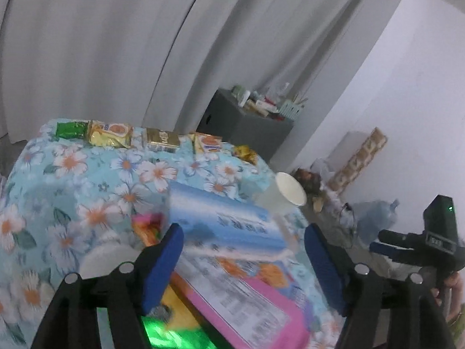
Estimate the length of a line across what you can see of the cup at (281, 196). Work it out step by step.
Actual span ≈ 6.1 cm
Opposite edges: (268, 186), (295, 208)
Span in the image = sqrt((295 - 268)^2 + (208 - 186)^2) = 35 px
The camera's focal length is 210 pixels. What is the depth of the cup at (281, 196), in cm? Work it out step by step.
Depth = focal length * actual span / span in the image = 210 * 6.1 / 35 = 36.6 cm
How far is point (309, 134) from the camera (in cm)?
153.2
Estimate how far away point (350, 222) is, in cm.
154.0
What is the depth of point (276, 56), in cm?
125.5
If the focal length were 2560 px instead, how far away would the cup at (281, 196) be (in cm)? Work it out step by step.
Depth = focal length * actual span / span in the image = 2560 * 6.1 / 35 = 446.2 cm
